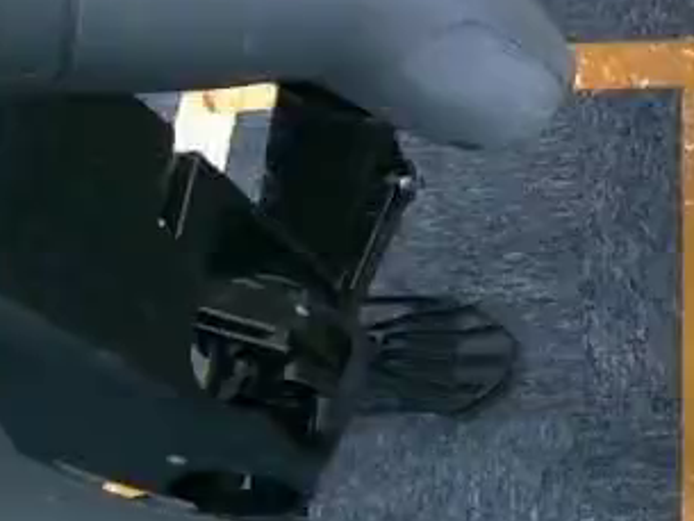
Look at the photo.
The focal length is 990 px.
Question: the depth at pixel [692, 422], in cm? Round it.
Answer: 84 cm.

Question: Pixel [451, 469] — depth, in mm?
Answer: 879 mm.

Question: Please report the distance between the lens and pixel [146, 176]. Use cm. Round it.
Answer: 36 cm.

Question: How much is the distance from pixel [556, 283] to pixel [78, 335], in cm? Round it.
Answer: 70 cm.

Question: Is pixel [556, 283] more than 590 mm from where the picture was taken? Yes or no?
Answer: Yes.

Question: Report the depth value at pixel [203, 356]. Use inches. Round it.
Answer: 15 in.

